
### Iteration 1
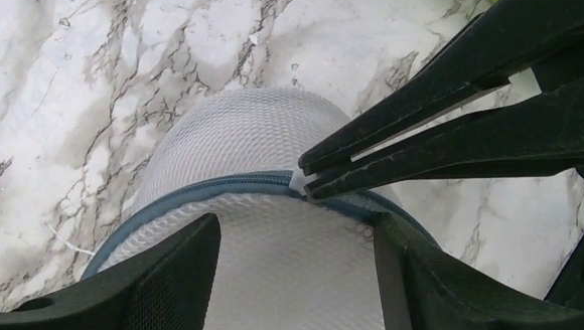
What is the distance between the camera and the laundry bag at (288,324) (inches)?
6.2
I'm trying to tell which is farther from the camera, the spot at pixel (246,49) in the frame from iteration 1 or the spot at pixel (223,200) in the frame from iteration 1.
spot at pixel (246,49) in the frame from iteration 1
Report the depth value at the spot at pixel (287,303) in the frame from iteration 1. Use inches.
6.2

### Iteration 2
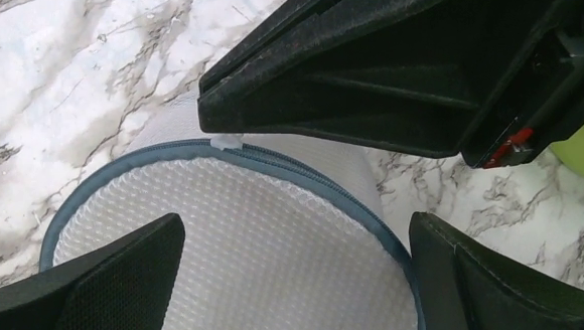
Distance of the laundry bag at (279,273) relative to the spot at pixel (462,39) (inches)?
3.8
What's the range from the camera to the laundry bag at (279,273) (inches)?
6.1

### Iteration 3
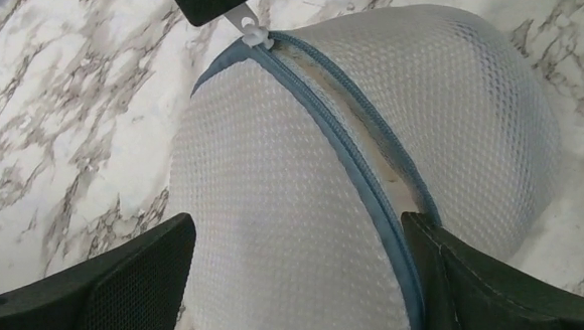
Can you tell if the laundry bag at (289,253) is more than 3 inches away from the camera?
Yes
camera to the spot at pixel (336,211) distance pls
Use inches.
5.5
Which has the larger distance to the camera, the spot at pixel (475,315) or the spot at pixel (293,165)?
spot at pixel (293,165)

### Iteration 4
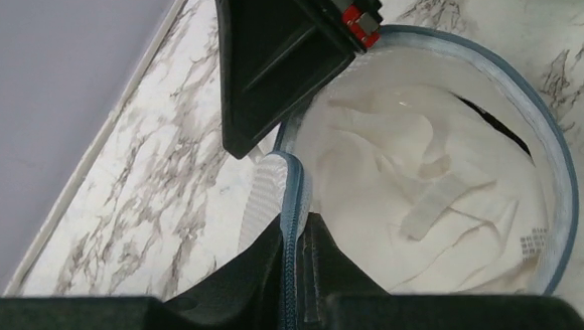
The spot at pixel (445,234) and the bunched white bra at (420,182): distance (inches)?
1.3

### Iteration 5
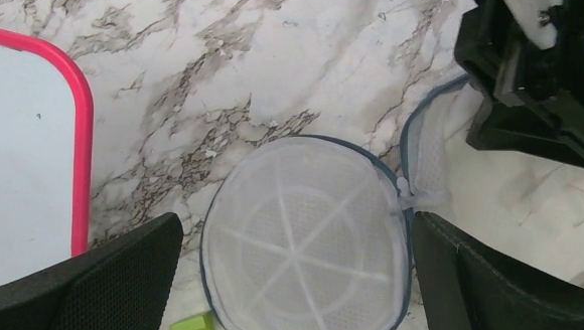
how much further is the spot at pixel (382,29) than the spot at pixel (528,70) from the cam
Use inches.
9.1
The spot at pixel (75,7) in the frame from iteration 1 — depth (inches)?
12.5
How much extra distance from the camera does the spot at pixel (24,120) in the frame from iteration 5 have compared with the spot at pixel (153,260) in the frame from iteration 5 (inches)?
2.6
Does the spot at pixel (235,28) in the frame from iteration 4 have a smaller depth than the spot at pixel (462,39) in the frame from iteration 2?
No
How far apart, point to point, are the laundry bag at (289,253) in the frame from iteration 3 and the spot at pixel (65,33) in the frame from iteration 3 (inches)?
17.1
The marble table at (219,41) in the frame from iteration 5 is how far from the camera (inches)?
14.6
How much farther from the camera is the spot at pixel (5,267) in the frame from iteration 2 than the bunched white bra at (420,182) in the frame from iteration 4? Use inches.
2.6
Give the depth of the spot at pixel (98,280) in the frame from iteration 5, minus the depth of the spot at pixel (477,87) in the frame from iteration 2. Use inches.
-0.9
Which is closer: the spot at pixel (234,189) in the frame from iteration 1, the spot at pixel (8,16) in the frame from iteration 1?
spot at pixel (234,189) in the frame from iteration 1
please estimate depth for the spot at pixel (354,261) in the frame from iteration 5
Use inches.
11.1
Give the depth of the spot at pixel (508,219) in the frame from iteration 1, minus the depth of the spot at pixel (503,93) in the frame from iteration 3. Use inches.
6.4
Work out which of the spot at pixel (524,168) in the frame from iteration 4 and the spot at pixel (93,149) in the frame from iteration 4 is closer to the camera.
spot at pixel (524,168) in the frame from iteration 4
